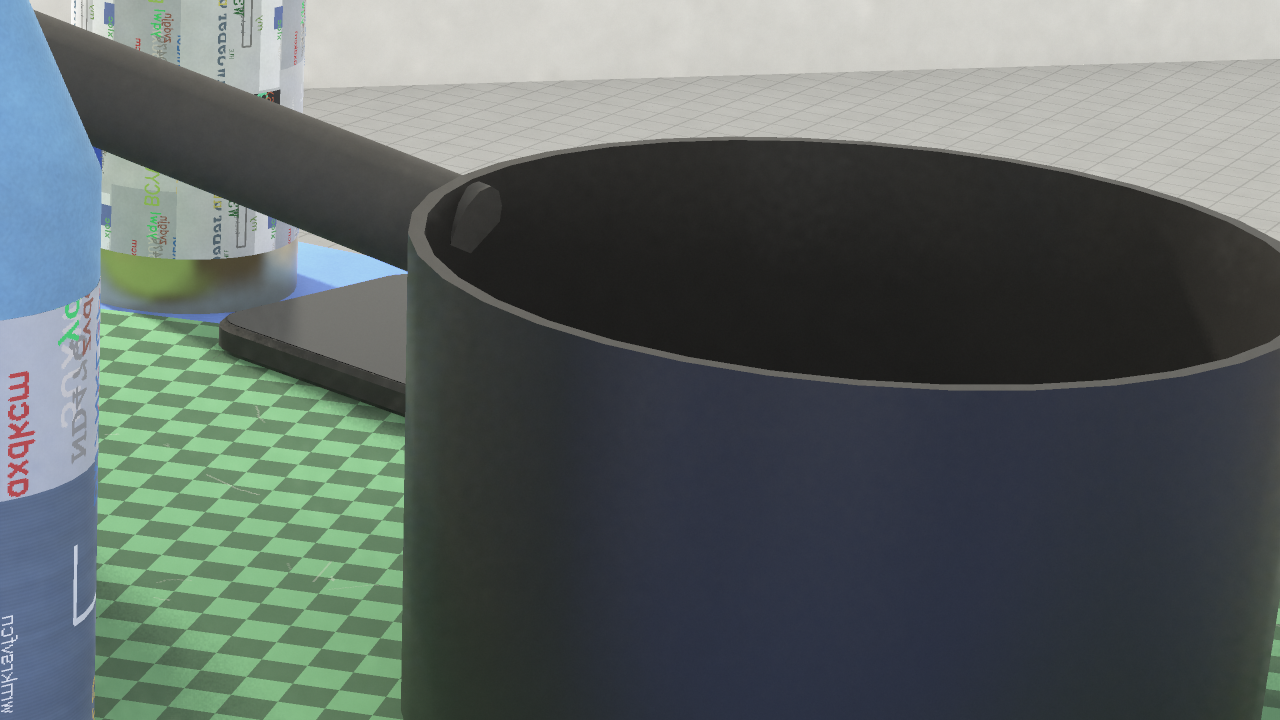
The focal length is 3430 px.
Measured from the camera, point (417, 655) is 64 cm away.
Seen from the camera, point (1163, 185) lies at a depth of 399 cm.
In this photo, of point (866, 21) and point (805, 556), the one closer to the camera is point (805, 556).
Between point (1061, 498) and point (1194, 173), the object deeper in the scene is point (1194, 173).
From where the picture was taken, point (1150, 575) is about 58 cm away.
